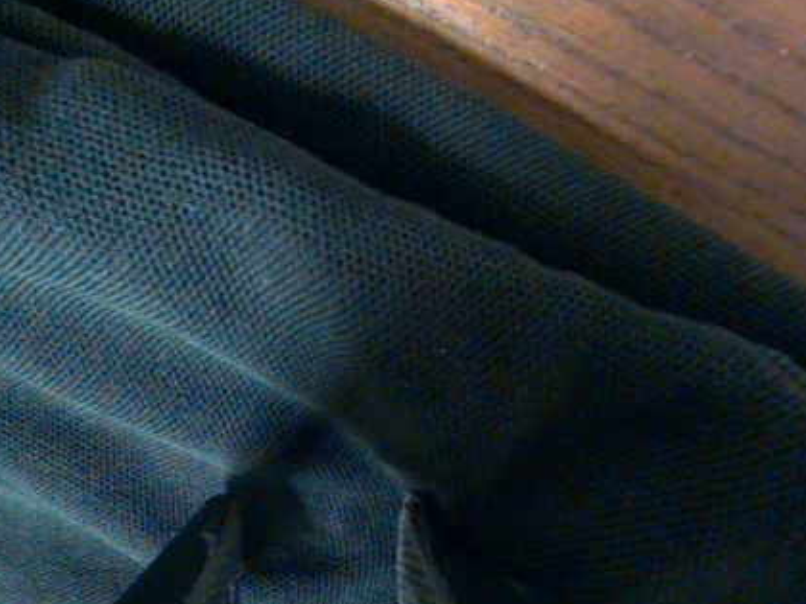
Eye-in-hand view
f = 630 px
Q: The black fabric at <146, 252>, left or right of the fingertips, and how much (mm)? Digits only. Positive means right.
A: -22
